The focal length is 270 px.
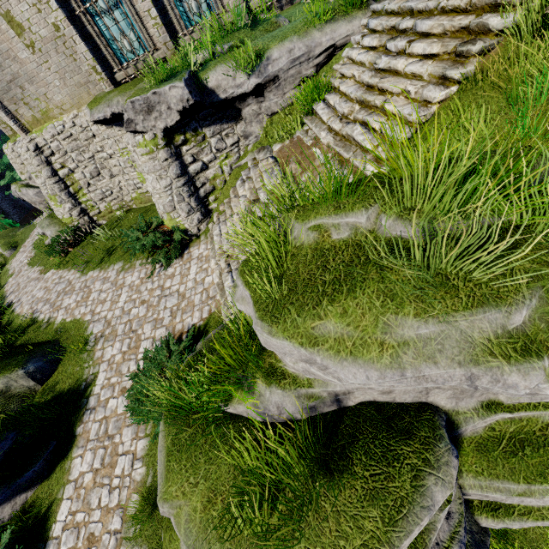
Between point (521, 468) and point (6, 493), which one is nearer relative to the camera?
point (521, 468)

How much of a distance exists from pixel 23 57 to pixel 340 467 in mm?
16635

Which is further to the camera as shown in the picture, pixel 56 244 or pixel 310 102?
pixel 56 244

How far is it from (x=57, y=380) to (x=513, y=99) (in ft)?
38.7

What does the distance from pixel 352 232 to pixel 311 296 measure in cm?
88

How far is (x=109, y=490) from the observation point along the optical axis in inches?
224

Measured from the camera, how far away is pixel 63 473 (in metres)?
6.27

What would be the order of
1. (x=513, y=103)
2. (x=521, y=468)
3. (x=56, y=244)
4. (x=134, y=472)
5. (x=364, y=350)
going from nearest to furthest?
(x=364, y=350) → (x=521, y=468) → (x=513, y=103) → (x=134, y=472) → (x=56, y=244)

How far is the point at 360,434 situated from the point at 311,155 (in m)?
6.12

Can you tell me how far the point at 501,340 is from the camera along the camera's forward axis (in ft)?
6.70

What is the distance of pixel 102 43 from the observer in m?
10.5

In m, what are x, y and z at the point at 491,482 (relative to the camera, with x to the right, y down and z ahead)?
(2.20, 2.10, 2.77)

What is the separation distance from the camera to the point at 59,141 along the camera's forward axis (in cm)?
1234

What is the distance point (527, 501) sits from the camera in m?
2.69

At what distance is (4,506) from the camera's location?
5980mm

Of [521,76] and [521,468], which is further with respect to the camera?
[521,76]

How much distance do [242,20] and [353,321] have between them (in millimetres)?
10349

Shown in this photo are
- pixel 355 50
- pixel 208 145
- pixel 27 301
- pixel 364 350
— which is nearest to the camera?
pixel 364 350

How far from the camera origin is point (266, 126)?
355 inches

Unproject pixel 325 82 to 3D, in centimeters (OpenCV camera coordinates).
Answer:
(135, -509, 728)

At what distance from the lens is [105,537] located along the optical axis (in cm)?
520

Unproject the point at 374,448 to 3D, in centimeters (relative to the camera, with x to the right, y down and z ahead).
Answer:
(98, 170, 268)

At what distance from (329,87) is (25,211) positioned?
122 feet
